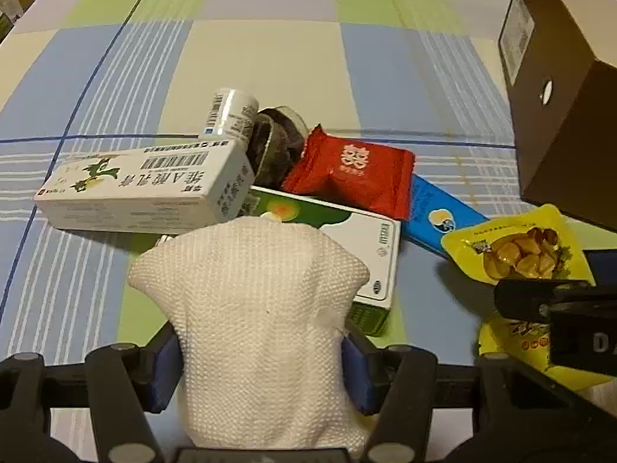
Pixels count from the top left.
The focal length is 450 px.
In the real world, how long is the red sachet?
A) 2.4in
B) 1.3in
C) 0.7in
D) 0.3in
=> A) 2.4in
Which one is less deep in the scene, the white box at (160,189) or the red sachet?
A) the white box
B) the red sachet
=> A) the white box
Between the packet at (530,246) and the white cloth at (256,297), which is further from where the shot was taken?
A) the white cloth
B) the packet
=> B) the packet
